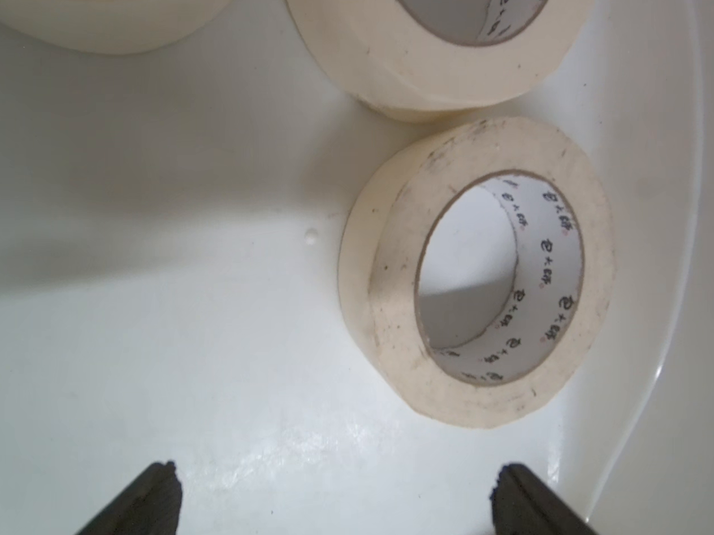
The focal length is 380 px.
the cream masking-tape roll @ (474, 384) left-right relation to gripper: right
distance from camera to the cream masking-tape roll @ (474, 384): 15 cm
